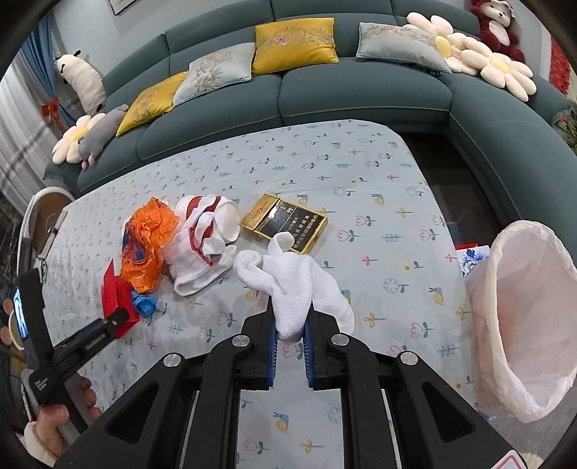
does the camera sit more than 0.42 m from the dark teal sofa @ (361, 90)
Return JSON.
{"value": true}
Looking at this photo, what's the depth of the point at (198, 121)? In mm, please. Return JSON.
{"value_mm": 729}
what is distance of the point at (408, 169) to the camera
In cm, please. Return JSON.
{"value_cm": 27.6}
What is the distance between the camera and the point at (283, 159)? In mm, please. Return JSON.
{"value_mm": 338}
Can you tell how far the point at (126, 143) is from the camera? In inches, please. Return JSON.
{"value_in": 32.2}
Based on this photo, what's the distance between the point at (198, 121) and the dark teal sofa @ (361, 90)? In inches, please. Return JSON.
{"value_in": 24.2}
